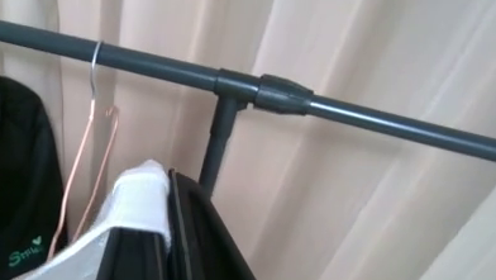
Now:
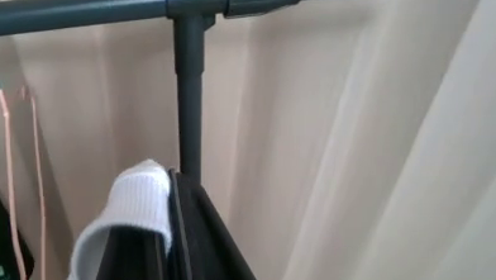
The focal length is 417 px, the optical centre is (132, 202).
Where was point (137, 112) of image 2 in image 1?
[193, 157]
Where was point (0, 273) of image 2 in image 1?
[37, 241]
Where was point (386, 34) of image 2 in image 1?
[420, 172]
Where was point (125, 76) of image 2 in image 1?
[194, 126]
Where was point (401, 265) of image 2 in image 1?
out of view
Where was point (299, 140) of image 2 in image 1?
[319, 232]
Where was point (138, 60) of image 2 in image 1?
[208, 117]
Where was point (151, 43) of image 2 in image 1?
hidden
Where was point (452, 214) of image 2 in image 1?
out of view
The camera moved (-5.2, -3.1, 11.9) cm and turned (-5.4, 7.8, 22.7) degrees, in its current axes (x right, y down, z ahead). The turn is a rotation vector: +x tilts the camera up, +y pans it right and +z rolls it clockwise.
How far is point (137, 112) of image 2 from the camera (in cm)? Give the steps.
Same point in image 1: (193, 157)
Lens distortion: small
Without the rotation = (193, 157) rotated by (5.4, -7.8, -22.7) degrees = (108, 109)
Disparity in x = 108 - 137 = -29 px
Pixels from centre = 108 - 132 = -24 px
Depth = (focal length × move right - pixels from centre × move ahead) / disparity = (417 × (-5.2) - (-24) × 11.9) / (-29) = (-2168.4 - (-285.6)) / (-29) = -1882.8 / (-29) = 64.9 cm
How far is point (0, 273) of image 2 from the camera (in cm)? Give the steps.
Same point in image 1: (37, 241)
Lens distortion: small
Without the rotation = (37, 241) rotated by (5.4, -7.8, -22.7) degrees = (-7, 249)
Disparity in y = 249 - 273 = -24 px
Pixels from centre = 249 - 202 = 47 px
Depth = (focal length × move down - pixels from centre × move ahead) / disparity = (417 × (-3.1) - 47 × 11.9) / (-24) = (-1292.7 - 559.3) / (-24) = -1852 / (-24) = 77.2 cm
